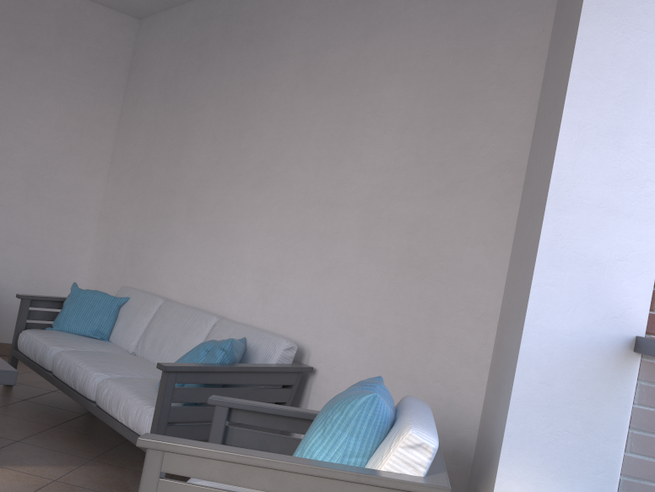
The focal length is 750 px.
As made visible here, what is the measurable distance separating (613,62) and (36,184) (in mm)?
4681

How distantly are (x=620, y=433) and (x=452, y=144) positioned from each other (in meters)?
1.43

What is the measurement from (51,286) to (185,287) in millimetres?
1709

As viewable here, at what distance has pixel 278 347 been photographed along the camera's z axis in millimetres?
3621

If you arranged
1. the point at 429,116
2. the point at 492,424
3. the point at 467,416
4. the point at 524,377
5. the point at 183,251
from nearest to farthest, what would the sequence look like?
1. the point at 524,377
2. the point at 492,424
3. the point at 467,416
4. the point at 429,116
5. the point at 183,251

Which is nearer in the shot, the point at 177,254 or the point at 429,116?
the point at 429,116

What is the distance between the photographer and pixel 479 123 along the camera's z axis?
10.4ft

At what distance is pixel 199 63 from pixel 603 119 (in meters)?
3.48

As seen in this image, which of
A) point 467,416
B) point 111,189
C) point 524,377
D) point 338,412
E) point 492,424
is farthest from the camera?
point 111,189

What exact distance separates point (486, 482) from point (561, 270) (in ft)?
2.43

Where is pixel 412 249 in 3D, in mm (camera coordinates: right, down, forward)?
(374, 17, 3333)

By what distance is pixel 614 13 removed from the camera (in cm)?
236

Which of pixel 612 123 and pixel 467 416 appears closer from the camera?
pixel 612 123

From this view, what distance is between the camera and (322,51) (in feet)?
13.5

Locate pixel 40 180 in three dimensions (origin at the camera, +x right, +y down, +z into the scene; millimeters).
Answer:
(-2263, -516, 5812)

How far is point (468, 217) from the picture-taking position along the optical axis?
10.2ft

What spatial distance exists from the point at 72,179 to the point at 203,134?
1.59 meters

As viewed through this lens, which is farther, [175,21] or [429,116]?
[175,21]

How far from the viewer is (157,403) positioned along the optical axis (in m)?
3.19

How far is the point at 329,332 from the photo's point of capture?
3.66m

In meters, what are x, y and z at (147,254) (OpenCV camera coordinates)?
(-1.30, 0.06, 5.34)

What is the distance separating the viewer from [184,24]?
5.52m

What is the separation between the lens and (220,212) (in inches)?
183
